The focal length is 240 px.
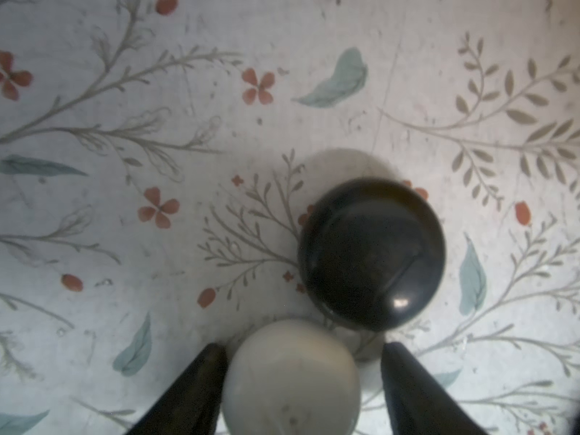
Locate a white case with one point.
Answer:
(290, 380)

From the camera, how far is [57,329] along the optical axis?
0.316 ft

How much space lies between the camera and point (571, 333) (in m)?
0.10

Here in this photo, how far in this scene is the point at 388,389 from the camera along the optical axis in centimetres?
8.8

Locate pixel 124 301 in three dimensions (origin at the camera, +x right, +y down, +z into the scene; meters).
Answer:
(-0.062, 0.030, 0.095)

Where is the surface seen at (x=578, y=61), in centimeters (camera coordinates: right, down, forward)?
(10.7, -5.4, 8.5)

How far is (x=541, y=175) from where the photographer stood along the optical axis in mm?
90

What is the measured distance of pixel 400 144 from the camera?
8.9cm

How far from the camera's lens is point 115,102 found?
0.284 feet

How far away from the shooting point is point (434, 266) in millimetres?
75

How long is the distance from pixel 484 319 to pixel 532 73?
0.298ft

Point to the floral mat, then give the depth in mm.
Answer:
(104, 245), 93 mm

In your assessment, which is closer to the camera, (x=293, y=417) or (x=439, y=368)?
(x=293, y=417)

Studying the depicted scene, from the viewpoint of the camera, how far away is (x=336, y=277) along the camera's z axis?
0.243ft

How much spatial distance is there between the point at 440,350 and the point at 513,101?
9.5 centimetres

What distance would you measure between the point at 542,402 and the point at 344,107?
14.6 centimetres
